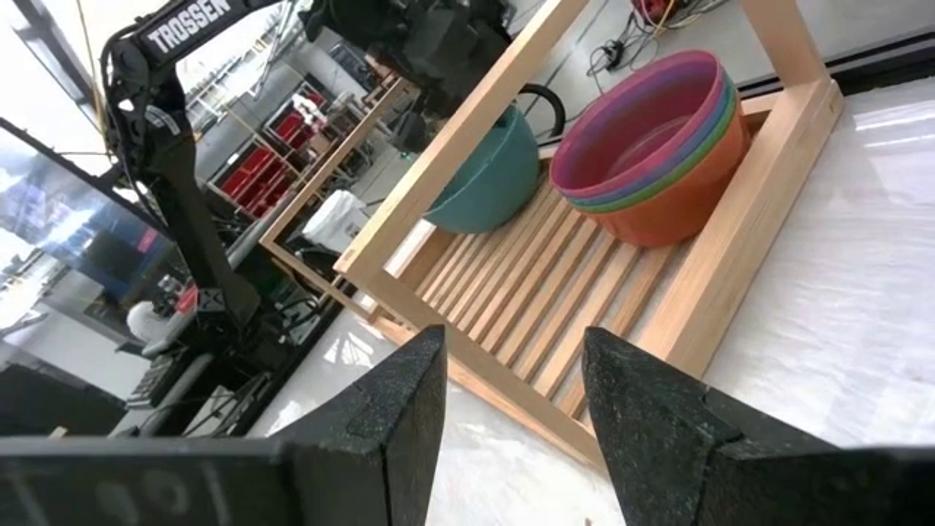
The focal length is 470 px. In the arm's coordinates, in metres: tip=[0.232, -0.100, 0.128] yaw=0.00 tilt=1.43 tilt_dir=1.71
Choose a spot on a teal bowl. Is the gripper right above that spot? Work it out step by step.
Teal bowl: pixel (490, 176)
Where the gripper would land: below the picture
Offset right in the picture: about -0.059 m
Offset up in the picture: about 0.336 m
Picture right, in the arm's axes = (cos(yaw), sin(yaw)) = (cos(0.00), sin(0.00)) = (1.000, 0.000)
Picture up, in the arm's axes = (-sin(yaw), cos(yaw)) = (0.000, 1.000)
Move = offset right * picture right + offset up * picture up = -0.059 * (1.000, 0.000) + 0.336 * (0.000, 1.000) = (-0.059, 0.336) m
New position = tip + move = (0.232, -0.100) + (-0.059, 0.336) = (0.173, 0.236) m
Length of the move = sqrt((-0.059)^2 + 0.336^2) = 0.341 m
Lined up (within 0.02 m)? 0.341 >= 0.02, so no
